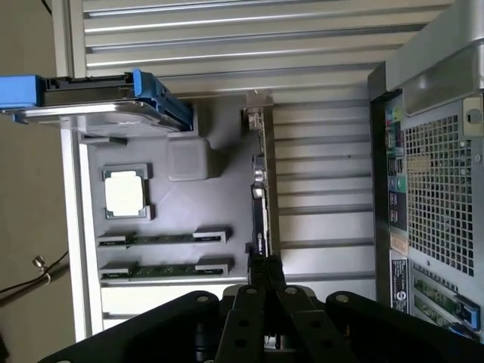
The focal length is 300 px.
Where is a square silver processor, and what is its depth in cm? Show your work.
Position in the image: (125, 181)
Endpoints: (125, 165), (128, 217)
Apparent span = sqrt((128 - 125)^2 + (217 - 165)^2) = 52 px
Physical span ≈ 5.9 cm
Depth = focal length * physical span / apparent span = 300 * 5.9 / 52 = 34.0 cm
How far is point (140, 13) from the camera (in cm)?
34.3
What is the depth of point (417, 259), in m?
0.265
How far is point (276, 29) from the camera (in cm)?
33.4
